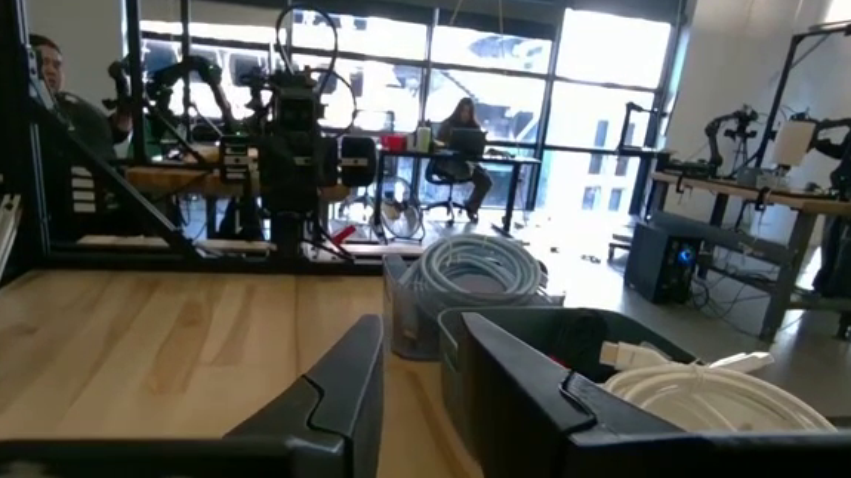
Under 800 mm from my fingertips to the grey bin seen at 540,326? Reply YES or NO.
YES.

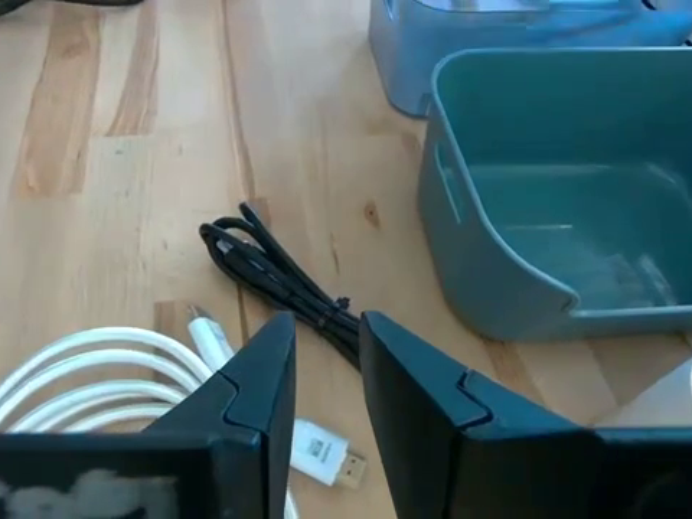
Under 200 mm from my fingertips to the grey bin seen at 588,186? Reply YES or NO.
NO.

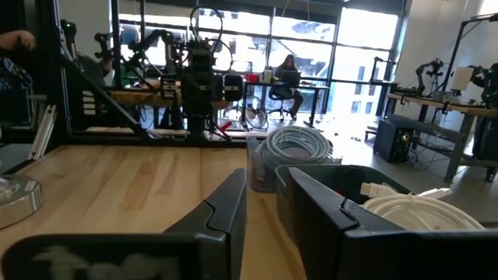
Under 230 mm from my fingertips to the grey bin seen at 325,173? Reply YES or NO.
NO.

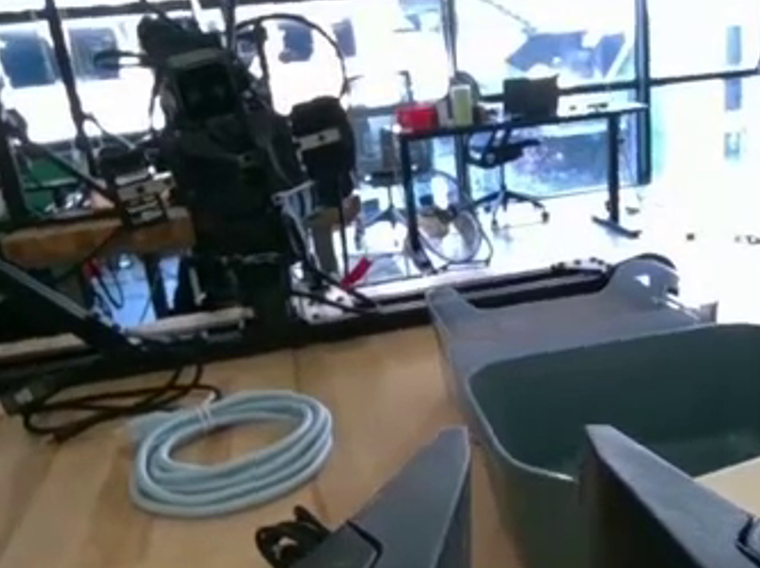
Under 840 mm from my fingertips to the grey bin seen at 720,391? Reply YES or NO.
YES.

